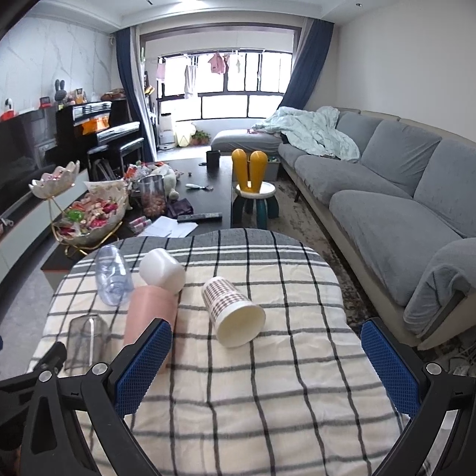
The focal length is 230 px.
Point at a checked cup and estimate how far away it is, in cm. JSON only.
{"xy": [233, 311], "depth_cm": 27.0}
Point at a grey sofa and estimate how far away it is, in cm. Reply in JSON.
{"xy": [430, 207], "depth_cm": 101.3}
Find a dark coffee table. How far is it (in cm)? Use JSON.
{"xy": [207, 204], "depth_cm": 86.2}
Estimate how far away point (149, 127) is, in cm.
264.2
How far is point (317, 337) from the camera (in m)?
0.319
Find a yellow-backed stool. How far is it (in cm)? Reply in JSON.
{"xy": [254, 196], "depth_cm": 136.2}
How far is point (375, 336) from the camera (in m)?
0.090
